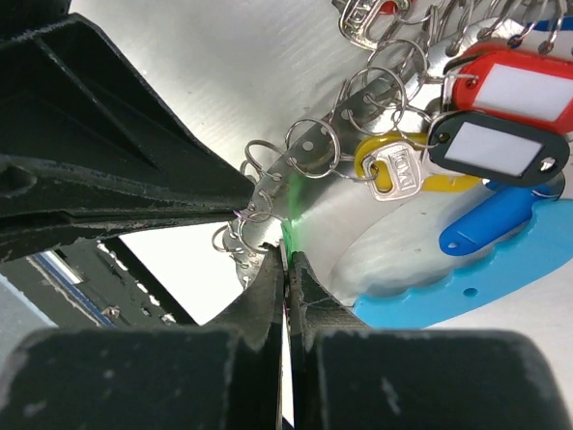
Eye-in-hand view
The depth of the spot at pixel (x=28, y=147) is 95 mm.
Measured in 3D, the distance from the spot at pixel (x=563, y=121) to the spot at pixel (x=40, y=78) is 161 mm.
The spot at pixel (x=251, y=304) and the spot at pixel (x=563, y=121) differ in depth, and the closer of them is the spot at pixel (x=251, y=304).
